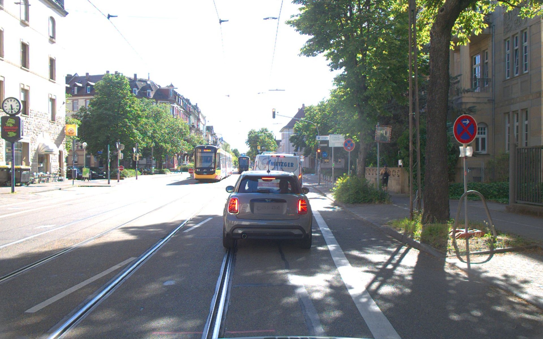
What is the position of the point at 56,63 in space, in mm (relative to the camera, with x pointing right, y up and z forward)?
(-19909, 8983, 41439)

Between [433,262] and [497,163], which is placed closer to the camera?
[433,262]

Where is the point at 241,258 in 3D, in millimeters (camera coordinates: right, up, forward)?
(-587, -1481, 7737)

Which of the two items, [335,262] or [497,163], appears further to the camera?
[497,163]

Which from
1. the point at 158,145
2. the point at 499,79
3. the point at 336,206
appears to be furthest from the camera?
the point at 158,145

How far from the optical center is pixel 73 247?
873 cm

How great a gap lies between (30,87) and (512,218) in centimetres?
3600

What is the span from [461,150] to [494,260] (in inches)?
801

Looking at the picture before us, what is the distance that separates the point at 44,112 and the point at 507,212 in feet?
121

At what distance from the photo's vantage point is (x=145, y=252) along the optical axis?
8274 mm

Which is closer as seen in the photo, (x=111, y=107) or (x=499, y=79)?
(x=499, y=79)

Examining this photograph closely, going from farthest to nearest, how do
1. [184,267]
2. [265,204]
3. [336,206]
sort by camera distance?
[336,206] > [265,204] > [184,267]

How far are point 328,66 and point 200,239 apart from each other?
14.8 metres

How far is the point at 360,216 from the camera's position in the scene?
15.7 m

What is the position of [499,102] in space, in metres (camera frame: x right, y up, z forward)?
(13.06, 3.57, 26.70)

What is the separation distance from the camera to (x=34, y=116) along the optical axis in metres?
37.0

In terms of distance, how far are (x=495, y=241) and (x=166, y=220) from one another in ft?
27.5

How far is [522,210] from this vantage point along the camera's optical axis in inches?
566

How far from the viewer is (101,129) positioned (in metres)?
62.5

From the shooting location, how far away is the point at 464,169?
27084 mm

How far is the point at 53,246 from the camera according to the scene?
883 centimetres

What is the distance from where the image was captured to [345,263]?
743cm

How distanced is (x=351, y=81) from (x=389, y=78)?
89.3 inches
